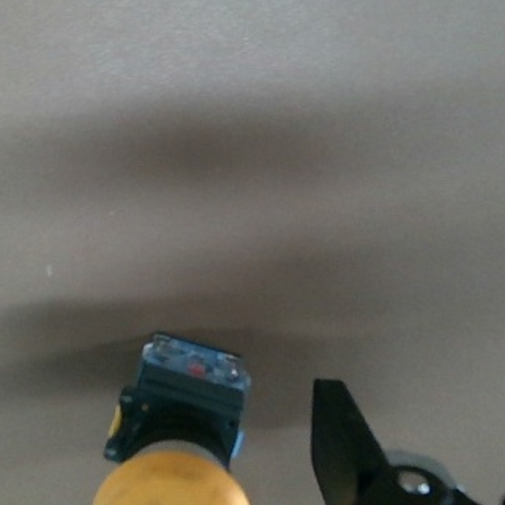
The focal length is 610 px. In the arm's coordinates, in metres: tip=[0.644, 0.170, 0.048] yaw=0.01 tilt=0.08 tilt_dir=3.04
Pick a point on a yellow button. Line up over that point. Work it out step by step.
Yellow button: at (175, 463)
Spot straight below the gripper: (150, 355)
Offset right in the image ≈ 0.011 m
Offset up in the image ≈ -0.006 m
Image right, in the arm's axes = (cos(yaw), sin(yaw)) = (cos(0.01), sin(0.01)) = (1.000, 0.010)
Image up, in the arm's axes = (-sin(yaw), cos(yaw)) = (-0.010, 1.000)
Move = offset right · image right + offset up · image up = 0.011 · (1.000, 0.010) + (-0.006) · (-0.010, 1.000) = (0.011, -0.006) m
Goal = tip + move = (0.644, 0.170) + (0.011, -0.006) = (0.655, 0.164) m
Distance to move = √(0.011² + (-0.006)²) = 0.013 m
Already lined up (within 0.02 m)? 0.013 < 0.02, so yes
